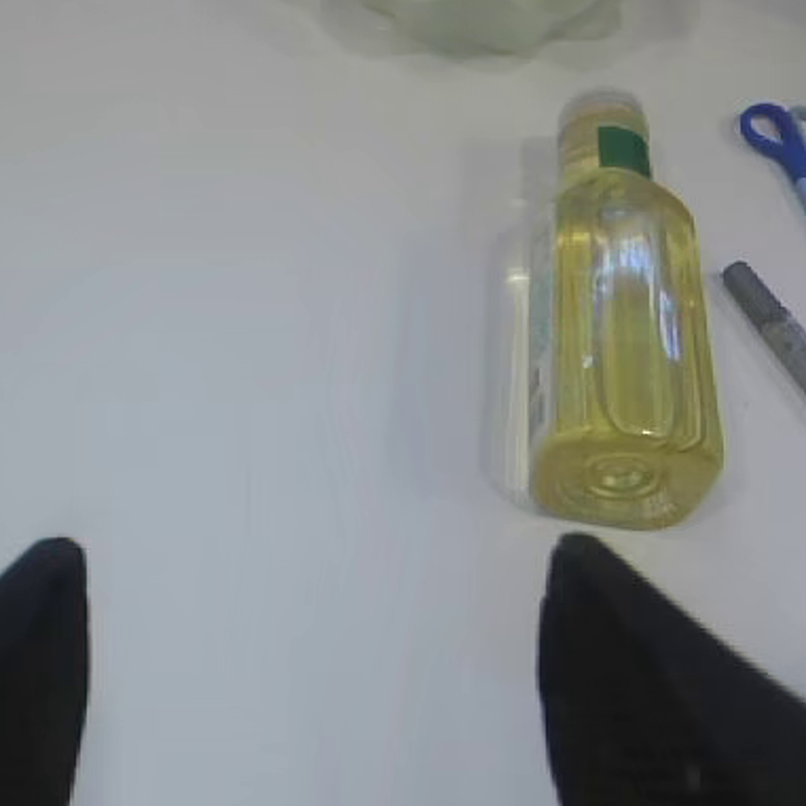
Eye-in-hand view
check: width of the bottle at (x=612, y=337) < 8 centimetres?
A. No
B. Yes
B.
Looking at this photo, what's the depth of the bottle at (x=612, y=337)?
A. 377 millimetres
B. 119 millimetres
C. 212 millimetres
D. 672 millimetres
A.
